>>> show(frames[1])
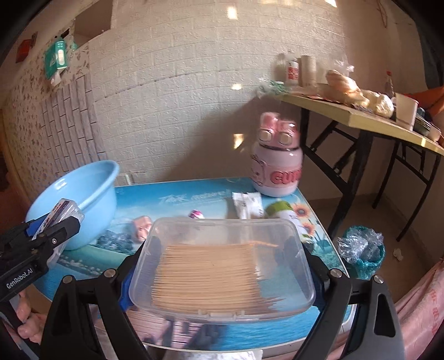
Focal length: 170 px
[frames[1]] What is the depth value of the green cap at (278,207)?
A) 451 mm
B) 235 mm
B
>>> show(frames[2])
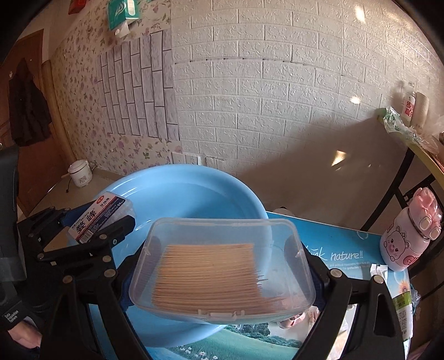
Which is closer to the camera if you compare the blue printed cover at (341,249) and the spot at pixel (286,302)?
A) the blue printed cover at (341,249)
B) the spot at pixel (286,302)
B
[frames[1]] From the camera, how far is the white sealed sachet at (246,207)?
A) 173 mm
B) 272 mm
B
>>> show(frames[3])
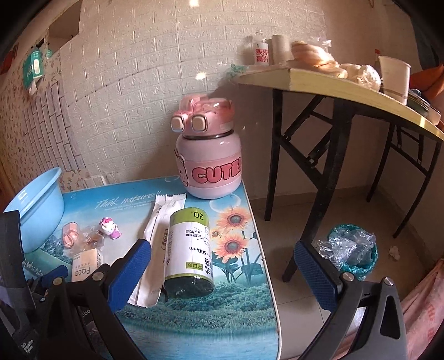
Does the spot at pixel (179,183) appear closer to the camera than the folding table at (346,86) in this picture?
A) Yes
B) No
B
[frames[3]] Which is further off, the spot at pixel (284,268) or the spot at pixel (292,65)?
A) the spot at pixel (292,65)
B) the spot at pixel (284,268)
B
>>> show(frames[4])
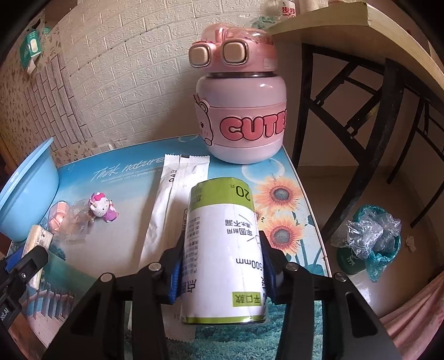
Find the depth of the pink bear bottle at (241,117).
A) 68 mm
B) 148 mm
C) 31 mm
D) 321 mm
B
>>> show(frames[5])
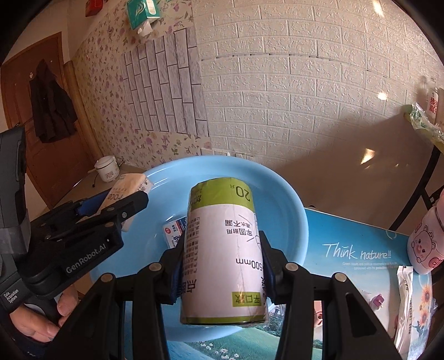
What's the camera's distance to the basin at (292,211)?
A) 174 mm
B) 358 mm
A
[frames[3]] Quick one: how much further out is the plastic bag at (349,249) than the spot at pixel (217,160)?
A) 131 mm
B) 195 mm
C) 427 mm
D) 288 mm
B
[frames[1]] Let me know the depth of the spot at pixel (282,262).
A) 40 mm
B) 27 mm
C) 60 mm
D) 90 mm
D
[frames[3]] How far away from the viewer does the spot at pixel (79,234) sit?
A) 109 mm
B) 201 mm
B
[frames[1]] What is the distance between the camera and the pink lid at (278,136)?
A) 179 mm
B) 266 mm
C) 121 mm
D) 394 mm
B
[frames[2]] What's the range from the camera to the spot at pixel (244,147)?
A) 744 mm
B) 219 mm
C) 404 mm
A
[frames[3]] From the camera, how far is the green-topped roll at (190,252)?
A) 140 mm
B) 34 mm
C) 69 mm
A
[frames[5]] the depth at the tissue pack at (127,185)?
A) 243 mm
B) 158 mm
B
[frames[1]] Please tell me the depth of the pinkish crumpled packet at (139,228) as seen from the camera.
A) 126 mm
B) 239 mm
B
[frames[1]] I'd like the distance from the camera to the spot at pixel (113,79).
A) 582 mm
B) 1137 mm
A
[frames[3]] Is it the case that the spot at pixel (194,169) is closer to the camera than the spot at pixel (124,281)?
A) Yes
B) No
B
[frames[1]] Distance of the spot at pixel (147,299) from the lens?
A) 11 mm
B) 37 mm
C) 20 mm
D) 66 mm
D
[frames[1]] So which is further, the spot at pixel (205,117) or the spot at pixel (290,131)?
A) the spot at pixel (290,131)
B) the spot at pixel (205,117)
B
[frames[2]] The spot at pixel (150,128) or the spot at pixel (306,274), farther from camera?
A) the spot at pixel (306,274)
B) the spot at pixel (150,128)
B
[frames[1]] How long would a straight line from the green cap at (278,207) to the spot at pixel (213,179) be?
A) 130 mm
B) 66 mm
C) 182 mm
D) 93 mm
C
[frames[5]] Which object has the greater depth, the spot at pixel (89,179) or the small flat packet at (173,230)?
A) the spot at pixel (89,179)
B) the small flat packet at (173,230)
A
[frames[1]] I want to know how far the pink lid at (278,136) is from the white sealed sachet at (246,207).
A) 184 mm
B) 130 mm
B
